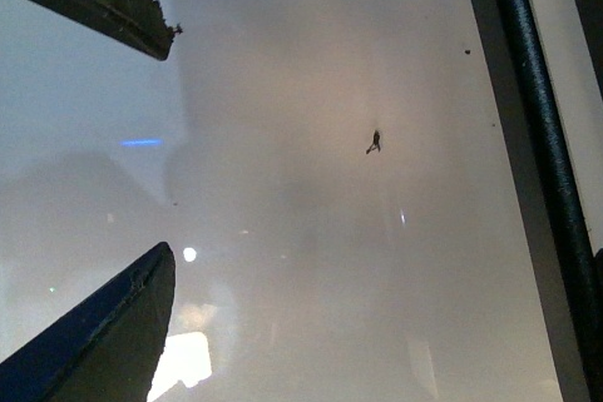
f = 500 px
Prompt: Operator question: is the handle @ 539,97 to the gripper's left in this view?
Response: No.

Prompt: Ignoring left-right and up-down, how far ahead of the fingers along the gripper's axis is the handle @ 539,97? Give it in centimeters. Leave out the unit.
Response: 0.8

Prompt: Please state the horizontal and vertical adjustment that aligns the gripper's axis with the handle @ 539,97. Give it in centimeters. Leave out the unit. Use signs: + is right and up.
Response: 2.9, 3.3

